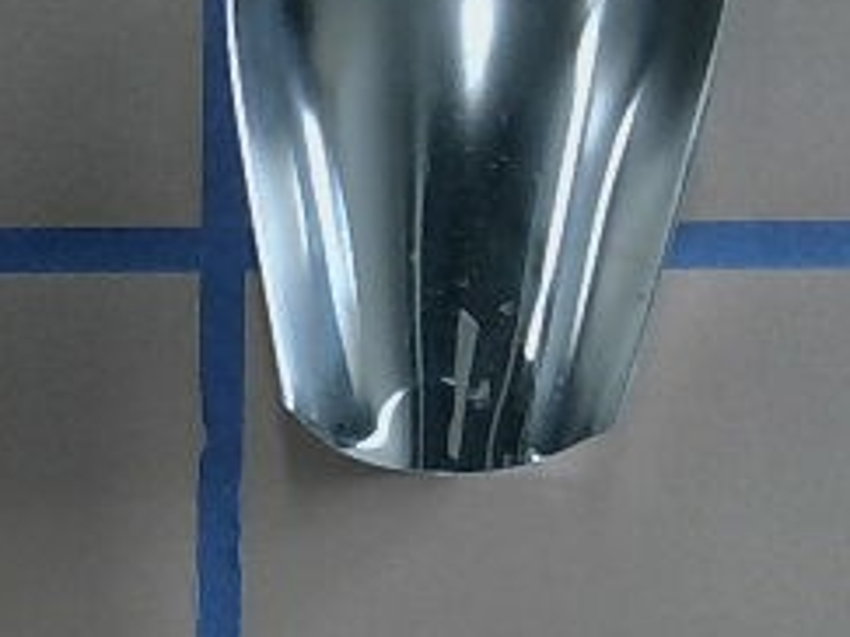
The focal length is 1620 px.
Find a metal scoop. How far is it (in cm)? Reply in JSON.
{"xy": [480, 78], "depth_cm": 32.1}
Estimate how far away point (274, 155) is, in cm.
32.9
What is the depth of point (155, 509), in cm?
36.3
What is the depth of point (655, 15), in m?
0.314
